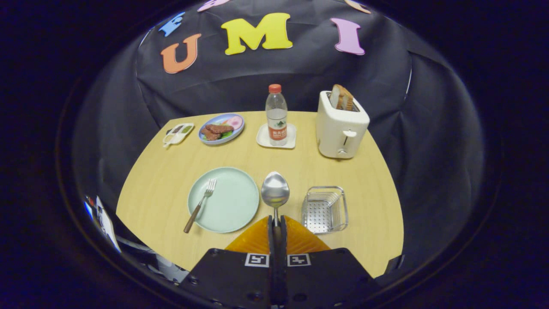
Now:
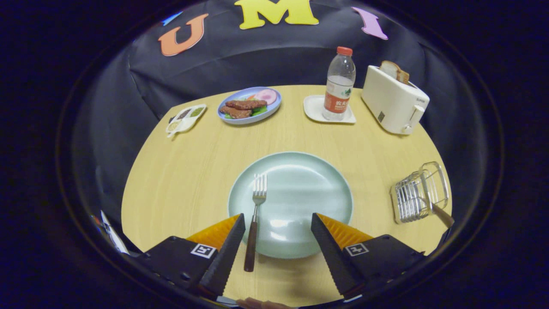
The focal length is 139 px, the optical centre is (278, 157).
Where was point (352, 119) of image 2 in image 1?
[291, 145]
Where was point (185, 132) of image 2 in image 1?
[176, 144]
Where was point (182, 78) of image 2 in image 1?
[180, 96]
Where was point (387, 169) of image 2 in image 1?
[309, 188]
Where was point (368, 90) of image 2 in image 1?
[318, 116]
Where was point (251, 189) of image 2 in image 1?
[205, 188]
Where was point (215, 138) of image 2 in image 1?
[194, 152]
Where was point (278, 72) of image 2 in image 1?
[254, 98]
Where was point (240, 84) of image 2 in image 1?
[224, 107]
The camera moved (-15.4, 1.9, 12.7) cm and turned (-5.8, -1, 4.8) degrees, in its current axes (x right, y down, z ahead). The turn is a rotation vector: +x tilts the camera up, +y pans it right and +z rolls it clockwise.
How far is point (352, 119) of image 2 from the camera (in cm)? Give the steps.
Same point in image 1: (291, 145)
Lens distortion: too large to triangulate
Depth ~ 33.1 cm
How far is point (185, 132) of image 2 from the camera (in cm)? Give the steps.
Same point in image 1: (176, 144)
Lens distortion: too large to triangulate
Depth ~ 39.0 cm
